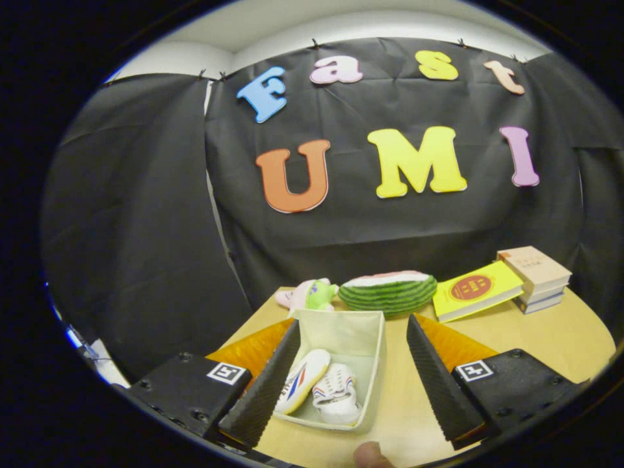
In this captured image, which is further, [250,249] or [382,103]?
[250,249]

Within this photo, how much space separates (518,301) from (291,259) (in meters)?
0.899

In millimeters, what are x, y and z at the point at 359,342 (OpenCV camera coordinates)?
(89, 263, 375)

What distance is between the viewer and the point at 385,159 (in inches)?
27.93

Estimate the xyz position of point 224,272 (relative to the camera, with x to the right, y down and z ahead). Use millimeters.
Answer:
(-448, 213, 975)

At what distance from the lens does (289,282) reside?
0.973m

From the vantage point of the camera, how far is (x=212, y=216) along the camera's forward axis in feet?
3.142

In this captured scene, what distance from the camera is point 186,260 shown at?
31.00 inches

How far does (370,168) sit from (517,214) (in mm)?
691

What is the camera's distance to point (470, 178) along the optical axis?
60.9cm

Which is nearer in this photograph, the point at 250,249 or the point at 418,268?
the point at 418,268

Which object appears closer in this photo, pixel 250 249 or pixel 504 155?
pixel 504 155

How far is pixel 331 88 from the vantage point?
69.7 cm

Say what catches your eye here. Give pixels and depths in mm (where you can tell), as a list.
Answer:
- watermelon cushion (389, 290): 506 mm
- open storage box (348, 359): 390 mm
- counter (554, 338)
- plush toy (309, 293): 592 mm
- yellow book (476, 290): 432 mm

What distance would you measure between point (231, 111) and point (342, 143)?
682mm

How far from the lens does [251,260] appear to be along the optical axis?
1009 millimetres

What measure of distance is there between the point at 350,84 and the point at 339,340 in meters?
1.046

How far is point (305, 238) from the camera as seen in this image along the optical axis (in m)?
0.864
